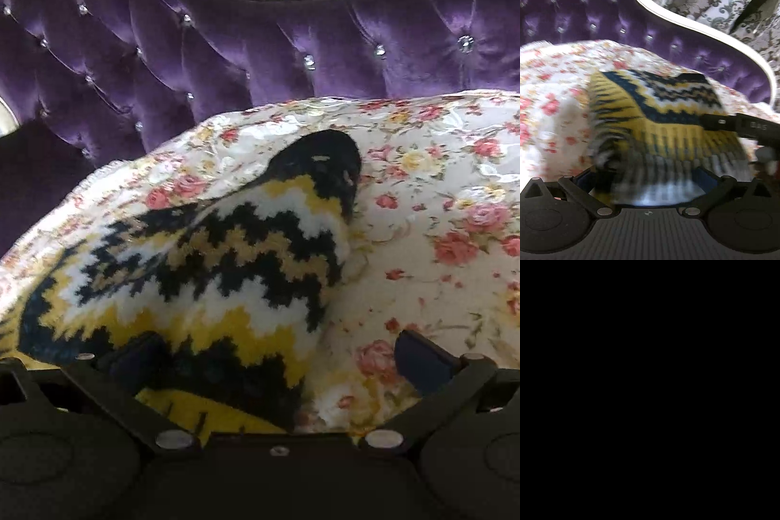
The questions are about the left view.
camera-to-surface at (x=391, y=183) distance: 9 inches
range to the sheet located at (x=516, y=227): 6 inches
true distance the sheet located at (x=516, y=227) to the surface at (x=109, y=59): 23 inches
